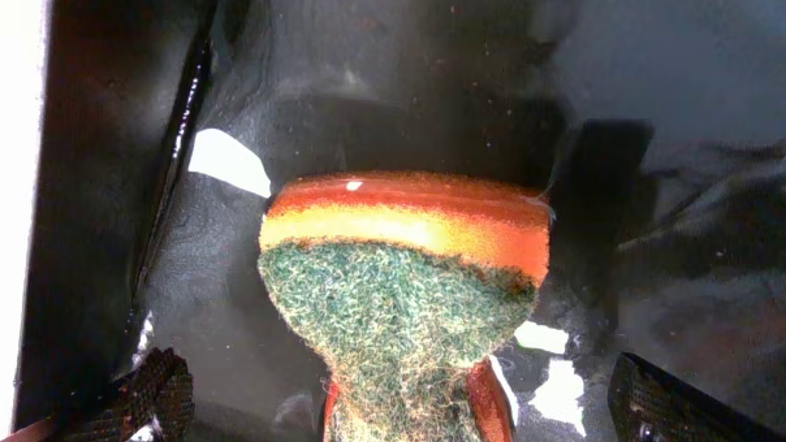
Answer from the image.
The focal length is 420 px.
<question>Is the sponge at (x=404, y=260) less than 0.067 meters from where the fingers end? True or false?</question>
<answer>True.</answer>
